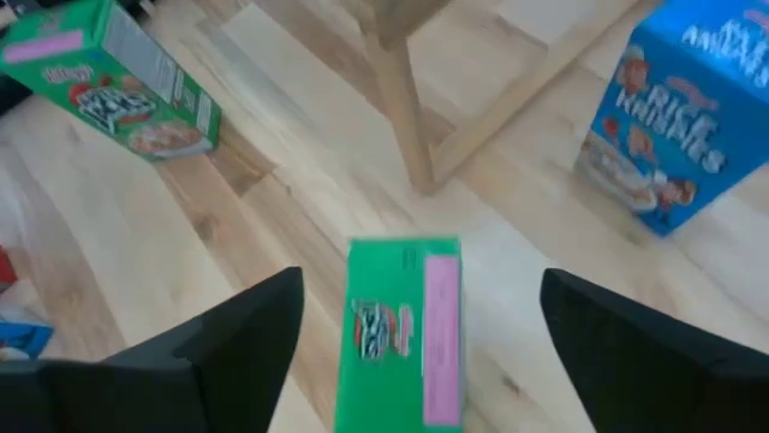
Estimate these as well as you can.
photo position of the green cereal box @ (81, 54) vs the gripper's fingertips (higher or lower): higher
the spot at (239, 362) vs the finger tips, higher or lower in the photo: lower
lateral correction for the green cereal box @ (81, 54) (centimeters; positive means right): -20.0
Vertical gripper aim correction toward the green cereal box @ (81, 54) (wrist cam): up
